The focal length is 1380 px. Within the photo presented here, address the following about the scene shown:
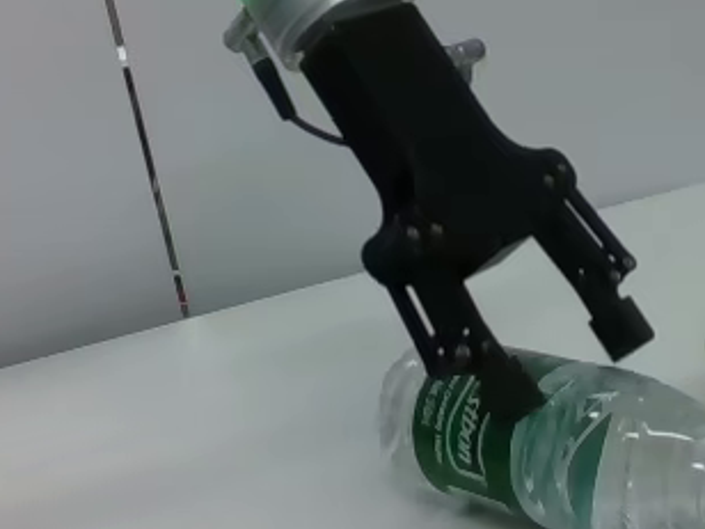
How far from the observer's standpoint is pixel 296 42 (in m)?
0.45

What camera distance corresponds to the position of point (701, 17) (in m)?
0.92

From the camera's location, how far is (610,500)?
450 millimetres

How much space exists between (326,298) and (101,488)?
25.2 cm

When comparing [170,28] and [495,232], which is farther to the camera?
[170,28]

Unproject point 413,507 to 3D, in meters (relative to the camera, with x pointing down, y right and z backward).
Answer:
(0.094, 0.024, -0.540)

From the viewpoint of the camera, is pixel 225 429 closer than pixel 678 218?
Yes

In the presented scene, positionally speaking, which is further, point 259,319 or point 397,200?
point 259,319

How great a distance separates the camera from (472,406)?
495mm

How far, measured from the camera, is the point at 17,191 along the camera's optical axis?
33.60 inches

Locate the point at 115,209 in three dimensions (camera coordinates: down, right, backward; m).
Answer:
(-0.034, -0.145, -0.870)

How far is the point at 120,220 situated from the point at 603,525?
0.49m

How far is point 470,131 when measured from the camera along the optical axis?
447 mm

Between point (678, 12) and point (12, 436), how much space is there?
50.1 cm

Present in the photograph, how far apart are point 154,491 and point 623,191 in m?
0.45

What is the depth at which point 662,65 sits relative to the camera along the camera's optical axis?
3.014ft

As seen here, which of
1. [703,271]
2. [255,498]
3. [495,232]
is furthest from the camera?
[703,271]

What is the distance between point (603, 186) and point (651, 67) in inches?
3.40

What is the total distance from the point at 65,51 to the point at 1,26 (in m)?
0.04

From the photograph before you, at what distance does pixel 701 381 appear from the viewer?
605mm

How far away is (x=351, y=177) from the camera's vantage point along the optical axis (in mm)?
896

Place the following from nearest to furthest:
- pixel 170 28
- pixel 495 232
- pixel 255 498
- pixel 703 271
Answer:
pixel 495 232, pixel 255 498, pixel 703 271, pixel 170 28

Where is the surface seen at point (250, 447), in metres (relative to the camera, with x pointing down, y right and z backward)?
(0.083, -0.046, -0.638)
